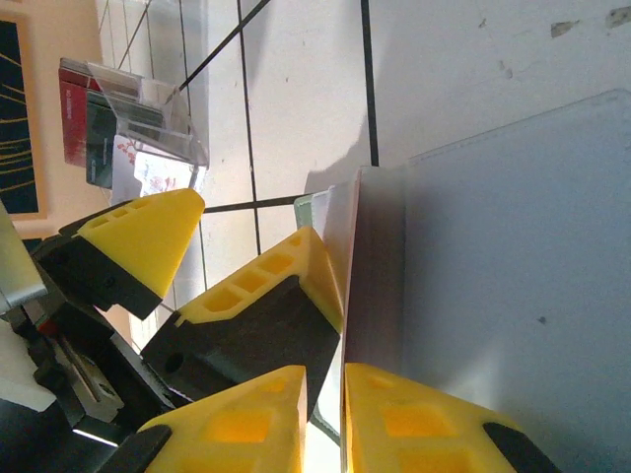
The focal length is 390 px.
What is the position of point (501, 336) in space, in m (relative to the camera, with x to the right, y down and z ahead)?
(0.051, 0.026, 0.106)

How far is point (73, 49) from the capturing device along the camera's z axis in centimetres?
66.5

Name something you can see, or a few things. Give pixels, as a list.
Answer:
- clear box (138, 128)

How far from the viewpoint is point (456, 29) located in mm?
109

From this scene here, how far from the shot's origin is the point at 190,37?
0.283m

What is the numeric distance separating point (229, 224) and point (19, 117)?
1.949 feet

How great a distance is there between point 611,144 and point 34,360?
18.1 centimetres

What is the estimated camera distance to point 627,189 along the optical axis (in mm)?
81

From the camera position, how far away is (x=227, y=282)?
13.0 cm

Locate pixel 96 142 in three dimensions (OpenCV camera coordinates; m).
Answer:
(-0.174, -0.078, 0.307)

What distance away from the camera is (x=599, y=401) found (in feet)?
0.288

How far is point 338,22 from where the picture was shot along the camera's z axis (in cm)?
15.0

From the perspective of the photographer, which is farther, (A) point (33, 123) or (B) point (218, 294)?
(A) point (33, 123)

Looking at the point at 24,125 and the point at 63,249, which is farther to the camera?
the point at 24,125

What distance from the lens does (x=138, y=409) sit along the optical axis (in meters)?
0.128

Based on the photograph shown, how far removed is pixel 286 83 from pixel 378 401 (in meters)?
0.156

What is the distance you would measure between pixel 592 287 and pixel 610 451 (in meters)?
0.037

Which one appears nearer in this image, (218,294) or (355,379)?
(355,379)
